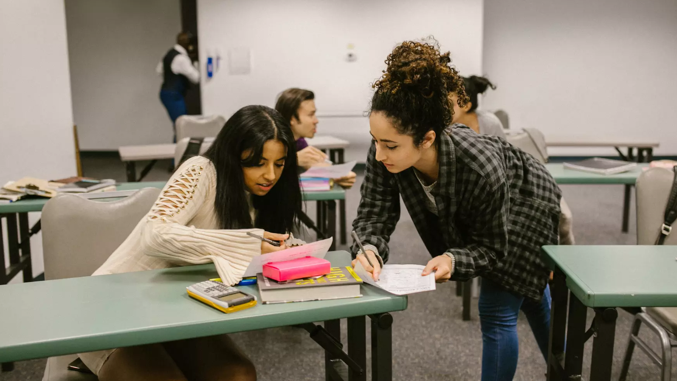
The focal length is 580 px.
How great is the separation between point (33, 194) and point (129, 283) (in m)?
1.45

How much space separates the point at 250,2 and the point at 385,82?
6223 mm

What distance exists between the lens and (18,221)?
303 cm

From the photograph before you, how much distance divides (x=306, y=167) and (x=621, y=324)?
178cm

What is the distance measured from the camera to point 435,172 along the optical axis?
1.59 meters

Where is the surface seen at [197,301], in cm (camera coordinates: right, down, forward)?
(-32, 25, 133)

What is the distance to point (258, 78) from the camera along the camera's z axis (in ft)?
24.0

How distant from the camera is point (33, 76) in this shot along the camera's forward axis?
3464 millimetres

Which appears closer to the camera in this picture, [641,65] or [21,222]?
[21,222]

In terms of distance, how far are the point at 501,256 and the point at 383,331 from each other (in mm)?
443

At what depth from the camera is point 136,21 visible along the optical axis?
8.83 metres

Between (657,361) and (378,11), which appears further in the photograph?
(378,11)

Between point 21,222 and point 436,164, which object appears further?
point 21,222

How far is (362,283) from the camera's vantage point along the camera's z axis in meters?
1.44

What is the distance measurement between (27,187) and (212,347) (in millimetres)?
1542

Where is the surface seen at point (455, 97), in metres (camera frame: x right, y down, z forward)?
(0.53, -0.42, 2.62)

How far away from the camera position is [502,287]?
1743 millimetres

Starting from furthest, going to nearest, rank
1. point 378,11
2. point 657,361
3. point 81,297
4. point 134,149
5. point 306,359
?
1. point 378,11
2. point 134,149
3. point 306,359
4. point 657,361
5. point 81,297

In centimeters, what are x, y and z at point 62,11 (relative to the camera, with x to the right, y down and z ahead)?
(-183, -119, 387)

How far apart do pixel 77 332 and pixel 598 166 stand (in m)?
2.95

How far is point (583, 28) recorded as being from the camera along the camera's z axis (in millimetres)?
7729

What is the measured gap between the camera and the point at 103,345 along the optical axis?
1.15 meters

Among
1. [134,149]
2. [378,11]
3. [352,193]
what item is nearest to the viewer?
[134,149]
